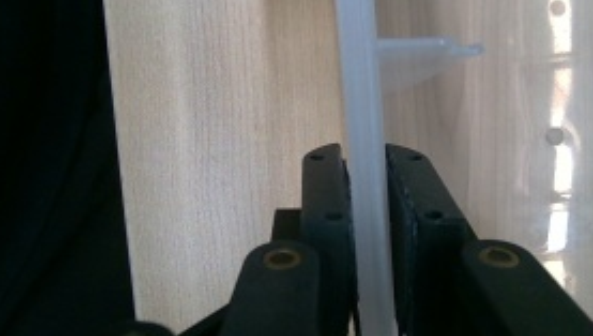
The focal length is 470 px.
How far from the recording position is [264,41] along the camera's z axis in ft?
0.549

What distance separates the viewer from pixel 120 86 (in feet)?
0.567

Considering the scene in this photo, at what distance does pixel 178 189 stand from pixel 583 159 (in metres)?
0.148

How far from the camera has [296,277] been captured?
67mm

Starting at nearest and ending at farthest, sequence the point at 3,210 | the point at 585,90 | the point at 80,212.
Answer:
the point at 585,90, the point at 3,210, the point at 80,212

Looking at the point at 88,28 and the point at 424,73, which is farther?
the point at 88,28

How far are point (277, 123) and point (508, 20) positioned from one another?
3.56 inches

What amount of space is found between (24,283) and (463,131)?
0.708ft

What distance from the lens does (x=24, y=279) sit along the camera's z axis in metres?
0.234

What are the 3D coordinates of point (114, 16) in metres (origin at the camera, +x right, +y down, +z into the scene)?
(-0.066, -0.055, 0.170)

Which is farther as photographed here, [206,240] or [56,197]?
[56,197]

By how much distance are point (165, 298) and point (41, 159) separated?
0.096m

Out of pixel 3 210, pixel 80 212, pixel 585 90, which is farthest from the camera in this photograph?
pixel 80 212

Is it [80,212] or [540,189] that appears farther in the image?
[80,212]

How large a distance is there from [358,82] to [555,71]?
130 mm

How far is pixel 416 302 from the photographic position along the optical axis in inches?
2.99

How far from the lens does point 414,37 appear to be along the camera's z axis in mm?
161

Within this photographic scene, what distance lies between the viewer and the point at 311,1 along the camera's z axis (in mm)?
164

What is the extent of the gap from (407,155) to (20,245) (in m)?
0.205

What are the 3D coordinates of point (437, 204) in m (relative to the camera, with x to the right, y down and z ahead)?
(0.024, 0.006, 0.077)

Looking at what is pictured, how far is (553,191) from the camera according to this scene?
0.539 feet

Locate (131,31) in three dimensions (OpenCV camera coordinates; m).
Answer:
(-0.060, -0.050, 0.170)

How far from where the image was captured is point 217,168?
0.173m
